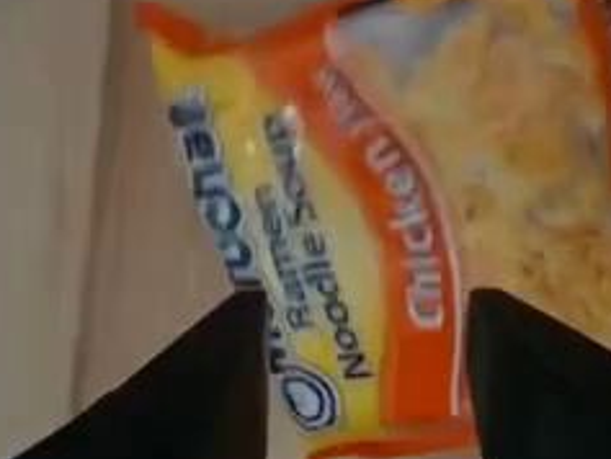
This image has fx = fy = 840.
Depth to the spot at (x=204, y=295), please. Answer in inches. ~9.9 inches
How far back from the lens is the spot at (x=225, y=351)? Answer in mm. ~83 millimetres
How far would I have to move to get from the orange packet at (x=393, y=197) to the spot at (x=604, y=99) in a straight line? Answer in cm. ~4.6 centimetres
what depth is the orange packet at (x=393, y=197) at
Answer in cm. ~17.4 centimetres
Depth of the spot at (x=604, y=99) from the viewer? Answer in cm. ~16.0 centimetres
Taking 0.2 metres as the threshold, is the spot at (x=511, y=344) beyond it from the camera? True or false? false
